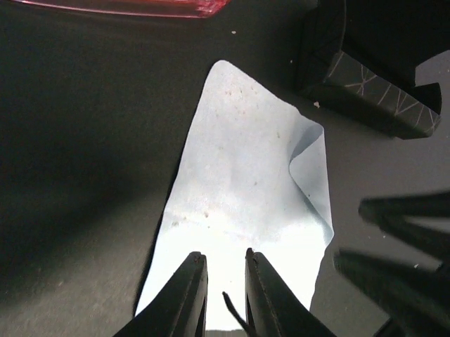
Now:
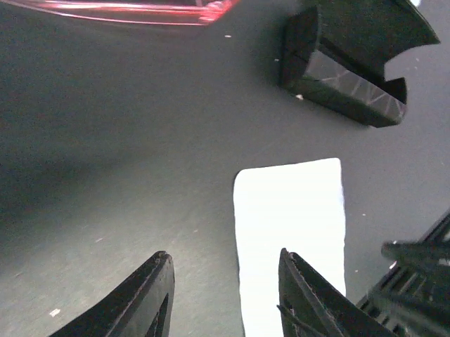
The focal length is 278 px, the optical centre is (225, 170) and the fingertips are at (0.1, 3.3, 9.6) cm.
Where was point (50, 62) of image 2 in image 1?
out of view
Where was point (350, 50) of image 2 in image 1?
[377, 51]
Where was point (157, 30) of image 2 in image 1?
[150, 24]
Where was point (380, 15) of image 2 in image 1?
[414, 11]
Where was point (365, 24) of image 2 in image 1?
[396, 20]
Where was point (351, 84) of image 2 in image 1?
[378, 92]
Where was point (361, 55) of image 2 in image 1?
[389, 57]
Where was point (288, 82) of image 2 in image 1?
[305, 88]
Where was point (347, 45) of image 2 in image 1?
[374, 46]
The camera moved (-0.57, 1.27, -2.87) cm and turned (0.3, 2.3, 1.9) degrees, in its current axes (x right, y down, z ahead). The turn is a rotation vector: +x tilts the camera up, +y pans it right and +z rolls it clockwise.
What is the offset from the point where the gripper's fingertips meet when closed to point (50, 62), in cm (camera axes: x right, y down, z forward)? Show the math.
Same point in image 1: out of view, so can't triangulate
Depth by eye ≈ 11.9 cm
Right of the camera = (x - centre x) * depth / focal length = (50 - 225) * 11.9 / 278 = -7.5 cm
Down from the camera = (y - centre y) * depth / focal length = (62 - 170) * 11.9 / 278 = -4.6 cm
Offset = (right, down, depth) - fingertips = (-7.5, -4.6, 11.9) - (0.1, 3.3, 9.6) = (-7.6, -7.9, 2.3) cm
Between the fingers? no
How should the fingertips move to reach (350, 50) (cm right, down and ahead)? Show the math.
Same point in image 1: (377, 51)
Lens distortion: small
Without the rotation = (377, 51) rotated by (-0.3, -2.3, -1.9) degrees = (359, 50)
Disparity in x = 359 - 350 = 9 px, too small to triangulate
Depth by eye ≈ 25.2 cm
Right of the camera ≈ 11.5 cm
Down from the camera ≈ -11.0 cm
Offset = (right, down, depth) - fingertips = (11.5, -11.0, 25.2) - (0.1, 3.3, 9.6) = (11.4, -14.3, 15.6) cm
Between the fingers? no
